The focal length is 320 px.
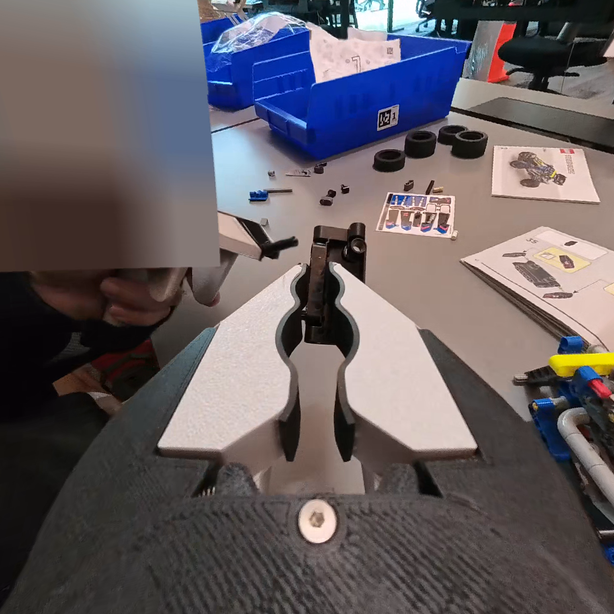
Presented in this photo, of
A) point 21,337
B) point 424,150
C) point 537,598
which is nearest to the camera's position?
point 537,598

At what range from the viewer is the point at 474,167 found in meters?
0.413

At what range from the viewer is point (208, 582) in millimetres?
45

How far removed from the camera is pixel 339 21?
297.4 centimetres

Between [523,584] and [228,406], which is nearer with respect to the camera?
[523,584]

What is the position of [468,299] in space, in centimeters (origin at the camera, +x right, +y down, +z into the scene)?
(13.6, -0.7, 26.6)

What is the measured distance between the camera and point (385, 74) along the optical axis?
43.5 centimetres

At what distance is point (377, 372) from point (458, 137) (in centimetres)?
47.0

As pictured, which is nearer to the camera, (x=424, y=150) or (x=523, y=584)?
(x=523, y=584)

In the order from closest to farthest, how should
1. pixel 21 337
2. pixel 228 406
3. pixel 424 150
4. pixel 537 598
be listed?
pixel 537 598, pixel 228 406, pixel 21 337, pixel 424 150

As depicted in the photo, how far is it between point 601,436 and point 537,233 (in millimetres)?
224

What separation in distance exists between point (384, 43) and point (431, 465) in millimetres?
737

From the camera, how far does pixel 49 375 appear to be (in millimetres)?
302

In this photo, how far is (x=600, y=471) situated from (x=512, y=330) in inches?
4.78

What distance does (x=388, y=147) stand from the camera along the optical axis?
49.0 cm

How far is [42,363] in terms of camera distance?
274 millimetres

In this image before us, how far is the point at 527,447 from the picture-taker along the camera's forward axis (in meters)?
0.064

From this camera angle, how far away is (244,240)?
15.4 cm

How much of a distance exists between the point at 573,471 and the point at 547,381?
5.0cm

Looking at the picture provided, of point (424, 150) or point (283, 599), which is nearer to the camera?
point (283, 599)

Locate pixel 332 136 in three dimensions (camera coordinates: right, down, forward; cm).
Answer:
(3.8, -25.2, 46.5)

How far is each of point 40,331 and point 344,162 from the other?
0.411 m

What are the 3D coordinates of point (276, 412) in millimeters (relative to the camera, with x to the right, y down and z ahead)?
(-7, 23, 72)
